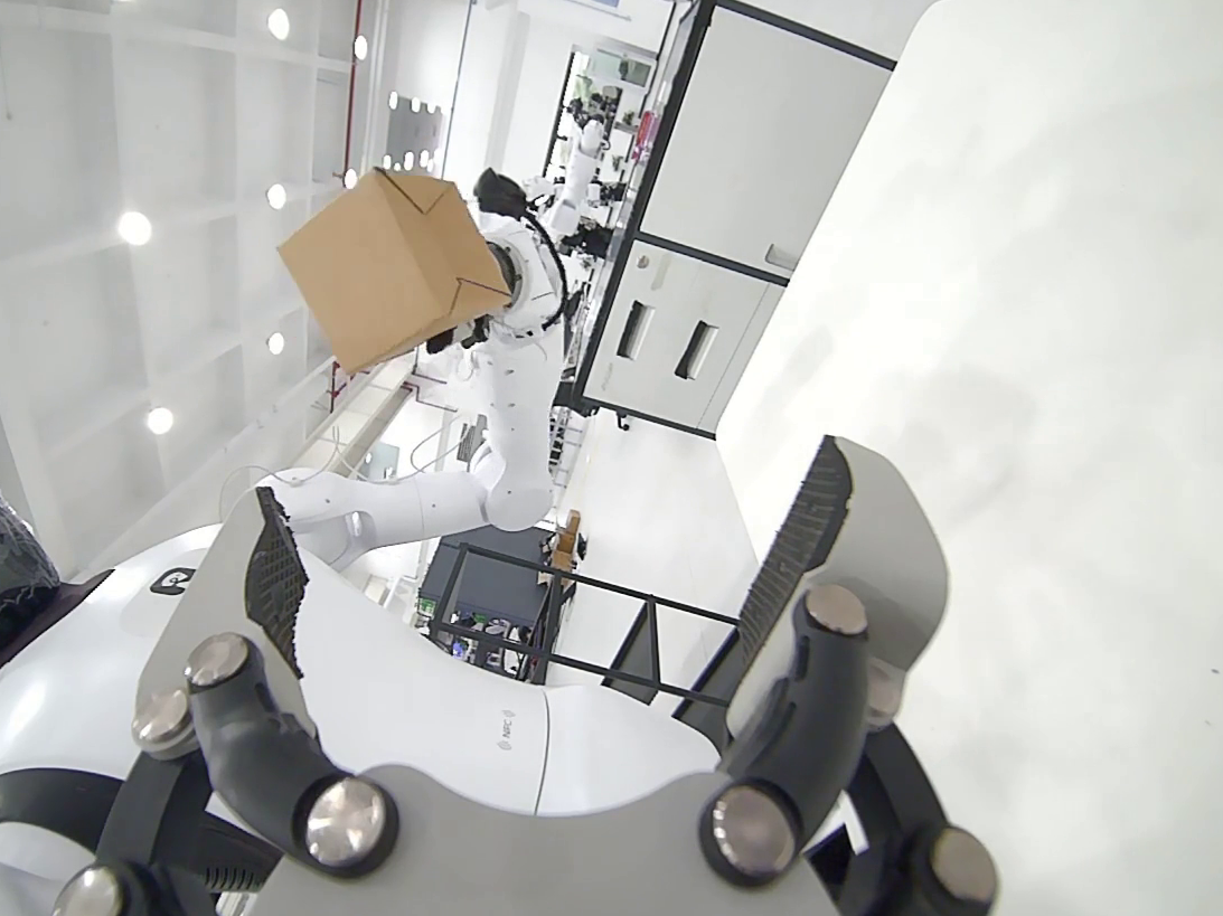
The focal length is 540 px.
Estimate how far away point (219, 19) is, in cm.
409.0
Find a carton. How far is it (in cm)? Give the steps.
Pixel: (383, 272)
Edges: (345, 191), (436, 335)
Apparent size = √((436 - 345)² + (335 - 191)²) = 170 px
Physical size ≈ 8.3 cm
Distance from the camera = focal length × physical size / apparent size = 540 × 8.3 / 170 = 26.4 cm
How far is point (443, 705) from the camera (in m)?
0.474
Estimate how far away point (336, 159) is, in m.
5.738
